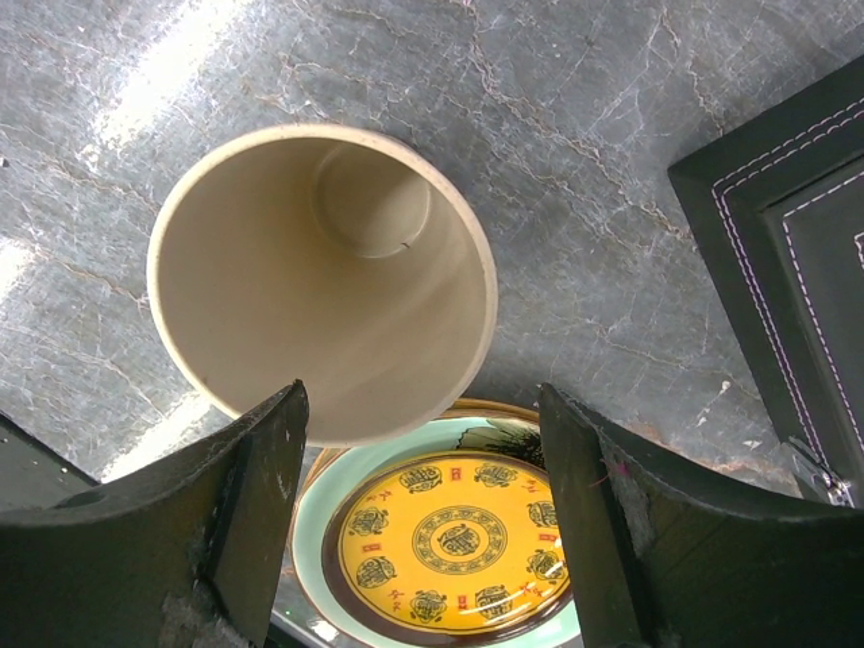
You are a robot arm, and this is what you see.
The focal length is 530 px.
Judged from the camera's view, is the sentence 'the beige cup is not on the gripper's right' true or false?
Answer: true
Would a small move of the gripper to the camera's left take it farther from the beige cup?
Answer: no
